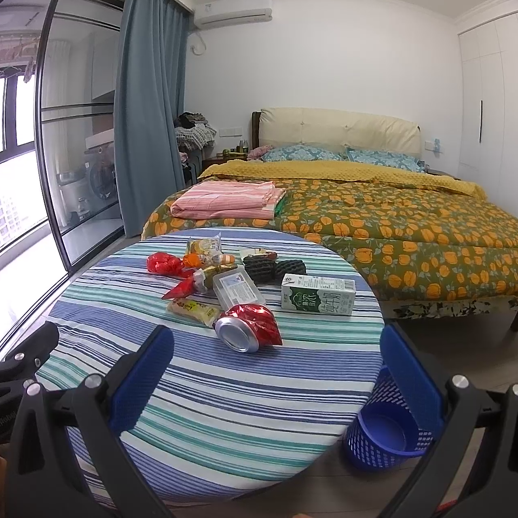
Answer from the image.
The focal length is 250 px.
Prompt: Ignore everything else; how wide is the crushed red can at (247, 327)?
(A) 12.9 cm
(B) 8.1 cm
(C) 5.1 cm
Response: (B)

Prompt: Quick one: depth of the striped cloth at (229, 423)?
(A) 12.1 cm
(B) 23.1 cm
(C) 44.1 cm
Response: (B)

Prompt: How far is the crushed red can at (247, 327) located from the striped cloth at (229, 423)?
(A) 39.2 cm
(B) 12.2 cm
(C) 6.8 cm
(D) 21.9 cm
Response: (B)

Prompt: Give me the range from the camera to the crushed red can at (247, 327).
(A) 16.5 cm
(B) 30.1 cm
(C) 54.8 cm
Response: (B)

